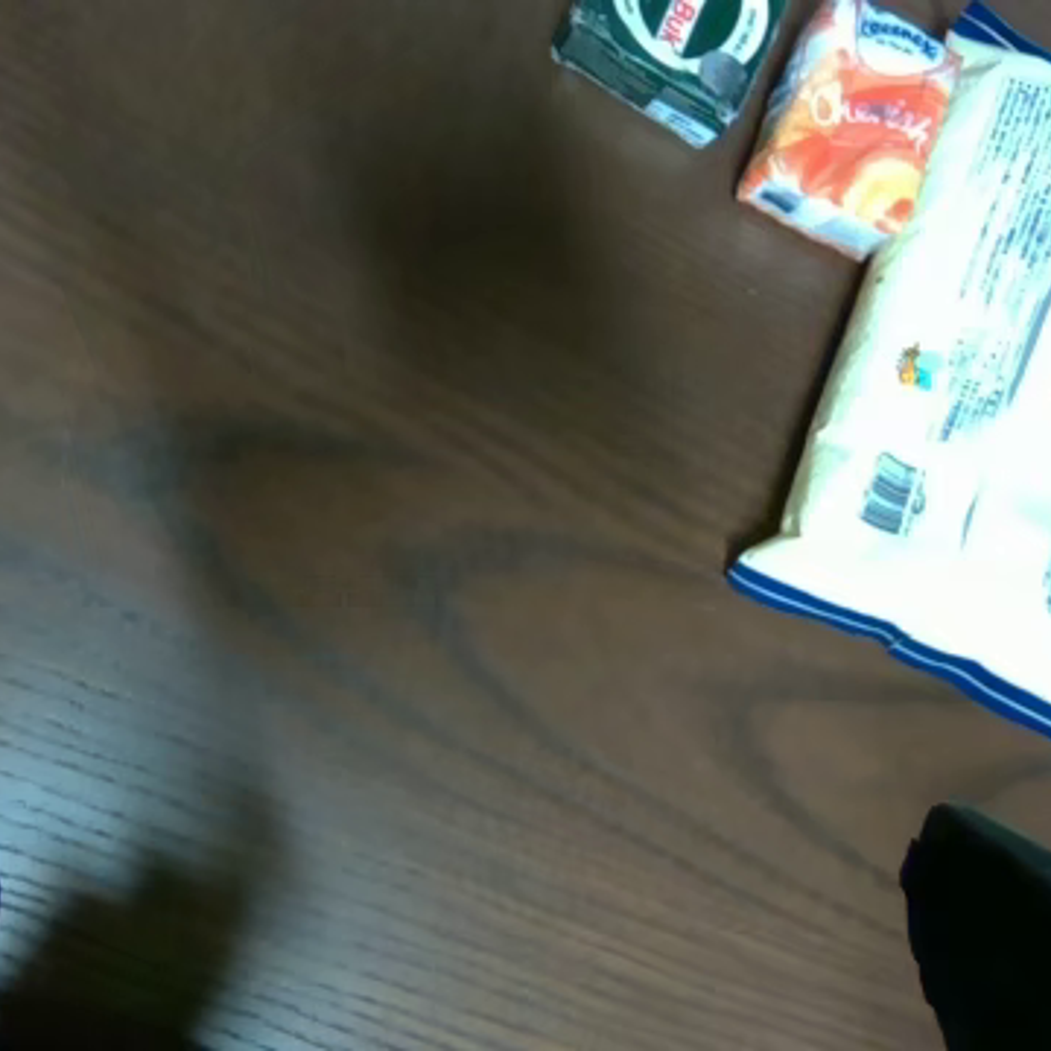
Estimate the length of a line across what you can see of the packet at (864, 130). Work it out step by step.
Physical size ≈ 5.2 cm
Edge pixels: (778, 90), (926, 159)
Apparent size = √((926 - 778)² + (159 - 90)²) = 163 px
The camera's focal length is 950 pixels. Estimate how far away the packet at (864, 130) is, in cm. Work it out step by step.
Distance from the camera = focal length · physical size / apparent size = 950 · 5.2 / 163 = 30.3 cm
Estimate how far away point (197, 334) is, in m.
0.28
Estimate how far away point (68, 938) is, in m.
0.27
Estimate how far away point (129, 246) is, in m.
0.28
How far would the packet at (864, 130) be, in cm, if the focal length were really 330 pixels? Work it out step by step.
Distance from the camera = focal length · physical size / apparent size = 330 · 5.2 / 163 = 10.5 cm
